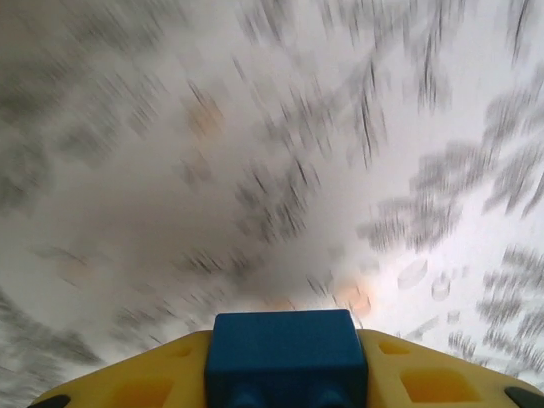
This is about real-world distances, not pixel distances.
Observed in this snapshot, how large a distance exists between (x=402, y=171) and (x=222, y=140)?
0.187 ft

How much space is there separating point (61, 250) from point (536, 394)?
127mm

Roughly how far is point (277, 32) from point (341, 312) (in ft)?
0.264

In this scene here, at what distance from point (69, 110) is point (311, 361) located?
99mm

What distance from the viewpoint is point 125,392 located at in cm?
7.1

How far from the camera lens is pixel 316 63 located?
0.116 metres

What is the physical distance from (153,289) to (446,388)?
0.297ft

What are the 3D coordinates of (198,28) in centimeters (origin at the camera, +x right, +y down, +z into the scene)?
(-2.1, -5.1, 11.3)

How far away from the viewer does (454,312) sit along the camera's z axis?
0.131m

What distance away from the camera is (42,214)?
12.1cm

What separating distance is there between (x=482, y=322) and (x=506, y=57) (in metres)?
0.087

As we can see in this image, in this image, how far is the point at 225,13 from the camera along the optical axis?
0.113 m

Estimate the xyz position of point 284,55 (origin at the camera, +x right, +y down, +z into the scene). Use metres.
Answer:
(0.004, -0.044, 0.115)

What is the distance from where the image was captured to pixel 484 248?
127 mm

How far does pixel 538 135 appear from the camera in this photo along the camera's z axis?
0.121 meters

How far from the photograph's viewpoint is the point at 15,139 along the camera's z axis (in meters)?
0.117

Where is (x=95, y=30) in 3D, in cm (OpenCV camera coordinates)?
(-5.1, -5.0, 11.2)

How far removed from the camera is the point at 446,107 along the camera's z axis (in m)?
0.119
